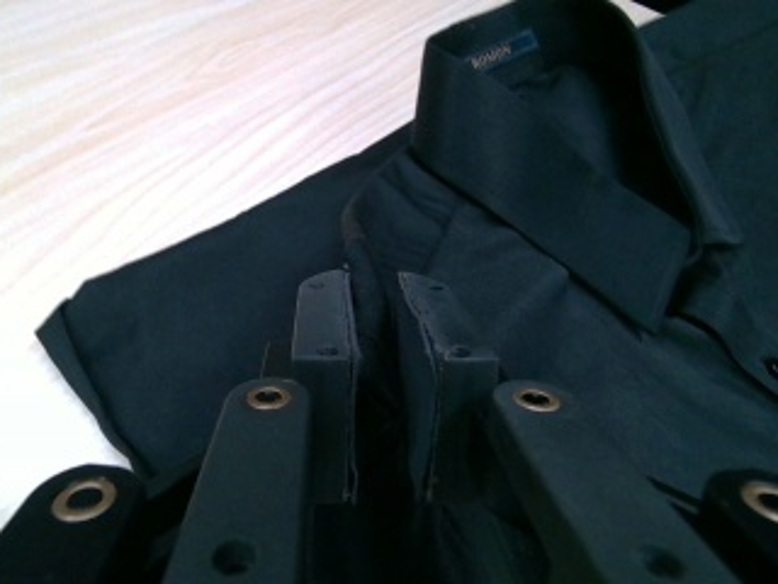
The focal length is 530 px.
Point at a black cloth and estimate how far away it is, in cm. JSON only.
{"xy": [604, 186], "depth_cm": 20.5}
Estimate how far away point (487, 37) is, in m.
0.228
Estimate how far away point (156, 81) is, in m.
0.336
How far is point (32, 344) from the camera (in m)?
0.228
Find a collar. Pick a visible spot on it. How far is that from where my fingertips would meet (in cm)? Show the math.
Where the fingertips would meet: at (370, 327), depth ≈ 11.4 cm
Collar: at (623, 237), depth ≈ 20.6 cm
Ahead = object depth - fingertip depth = 20.6 - 11.4 = 9.2 cm
Right of the fingertips ≈ 10.7 cm
Down from the fingertips ≈ -2.9 cm
Distance = √(ahead² + right² + down²) = √(9.2² + 10.7² + (-2.9)²) = 14.4 cm
